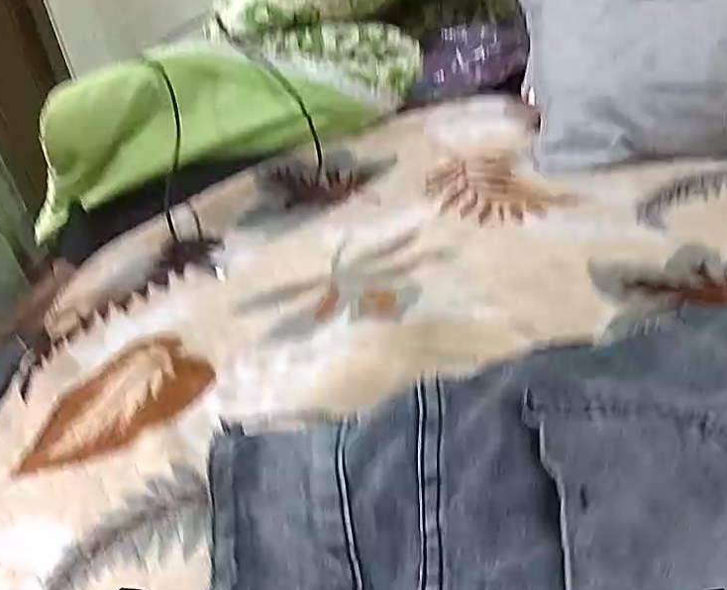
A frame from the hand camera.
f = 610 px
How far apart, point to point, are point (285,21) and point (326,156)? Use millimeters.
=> approx. 167 mm
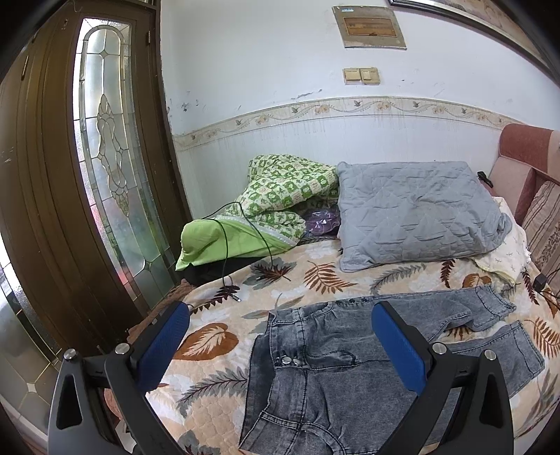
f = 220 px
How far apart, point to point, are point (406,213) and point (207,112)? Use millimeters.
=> approx. 1094 mm
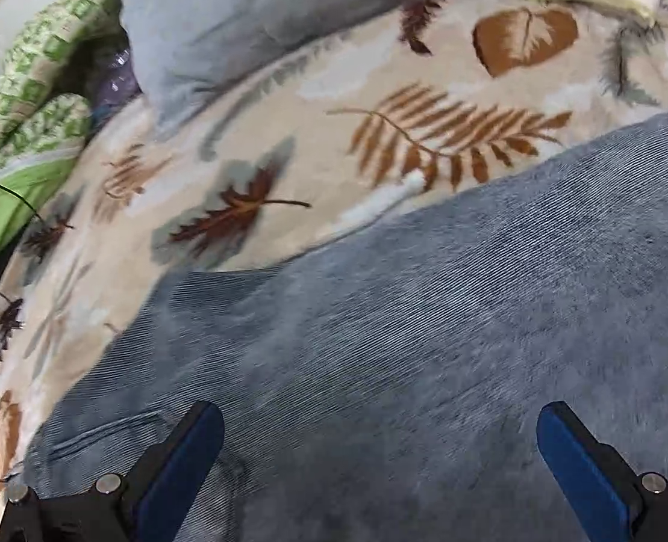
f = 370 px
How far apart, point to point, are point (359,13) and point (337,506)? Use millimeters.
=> approx. 461 mm
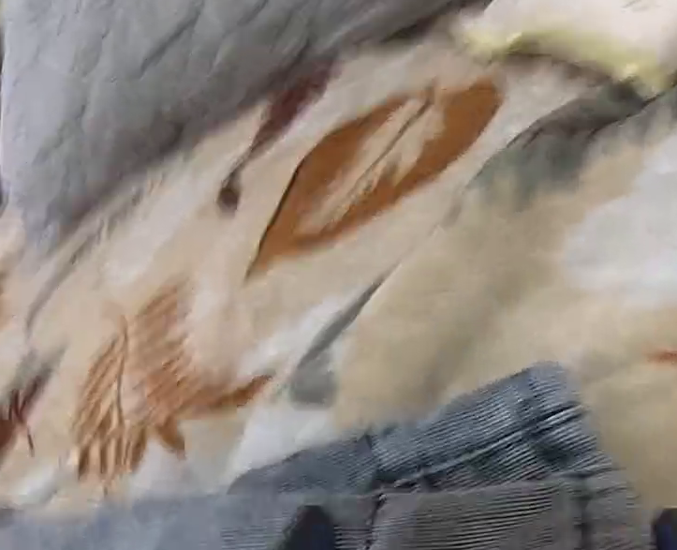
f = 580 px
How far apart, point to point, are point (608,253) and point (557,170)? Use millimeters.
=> approx. 51 mm
